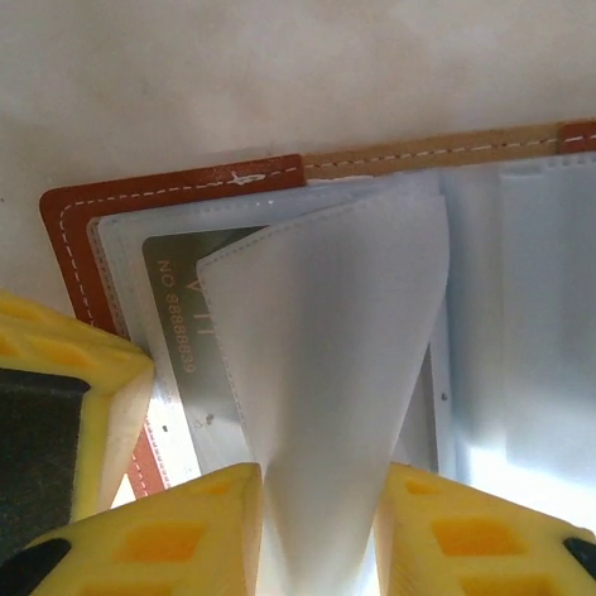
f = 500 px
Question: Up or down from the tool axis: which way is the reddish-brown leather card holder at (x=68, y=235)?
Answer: up

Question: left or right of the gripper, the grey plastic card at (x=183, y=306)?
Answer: left

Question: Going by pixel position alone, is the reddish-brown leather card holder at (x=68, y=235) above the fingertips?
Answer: yes

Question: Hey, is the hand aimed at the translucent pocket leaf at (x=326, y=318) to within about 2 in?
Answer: yes

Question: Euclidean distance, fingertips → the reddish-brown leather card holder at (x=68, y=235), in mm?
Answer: 74 mm

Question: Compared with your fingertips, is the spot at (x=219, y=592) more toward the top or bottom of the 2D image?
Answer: bottom

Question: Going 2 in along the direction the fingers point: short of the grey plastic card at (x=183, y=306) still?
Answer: no

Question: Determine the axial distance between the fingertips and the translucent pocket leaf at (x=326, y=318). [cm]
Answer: 1.2 cm

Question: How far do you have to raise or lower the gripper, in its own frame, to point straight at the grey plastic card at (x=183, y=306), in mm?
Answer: 27 mm up

